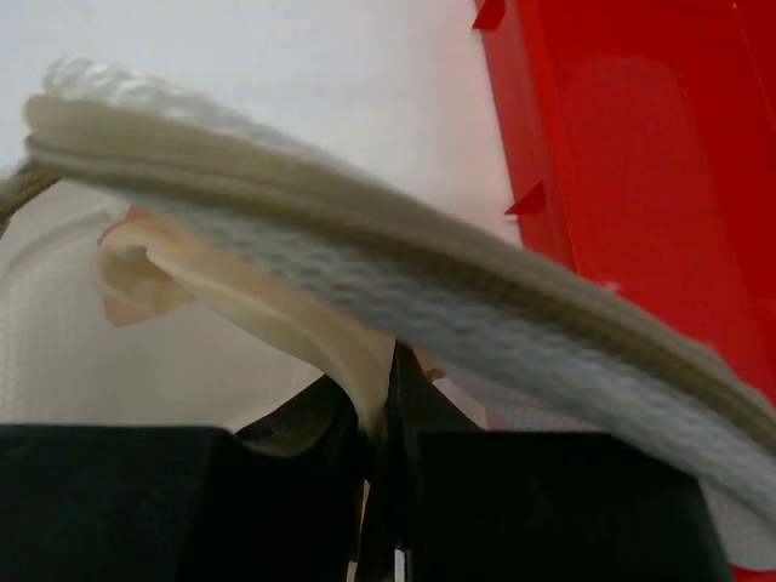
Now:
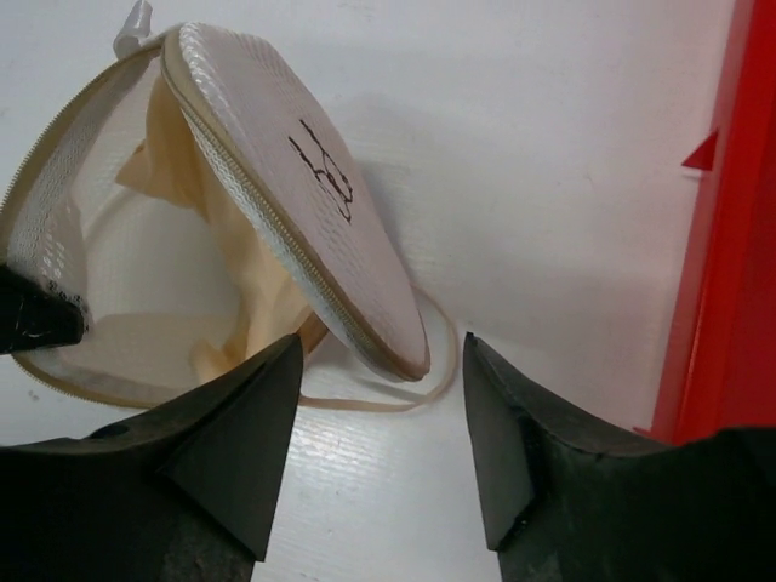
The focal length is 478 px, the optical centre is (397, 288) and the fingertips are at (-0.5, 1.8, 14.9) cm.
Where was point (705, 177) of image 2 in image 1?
[522, 220]
